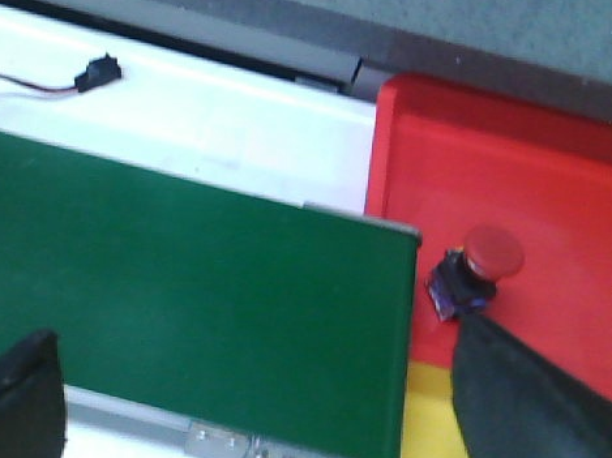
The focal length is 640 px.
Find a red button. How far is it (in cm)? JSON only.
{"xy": [495, 256], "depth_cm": 39.7}
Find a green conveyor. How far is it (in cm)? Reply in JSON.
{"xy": [248, 315], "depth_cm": 36.6}
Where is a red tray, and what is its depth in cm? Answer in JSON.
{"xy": [466, 158], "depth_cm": 53.6}
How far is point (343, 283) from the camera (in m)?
0.384
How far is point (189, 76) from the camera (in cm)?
55.0
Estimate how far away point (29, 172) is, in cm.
39.7
